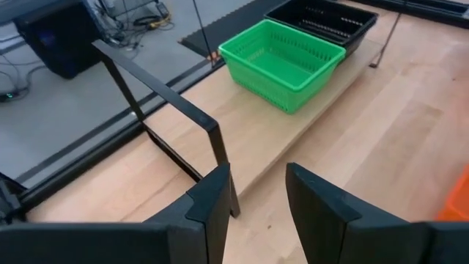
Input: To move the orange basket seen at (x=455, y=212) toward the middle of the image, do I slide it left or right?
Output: left
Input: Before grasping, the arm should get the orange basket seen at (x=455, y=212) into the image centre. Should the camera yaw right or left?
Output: right
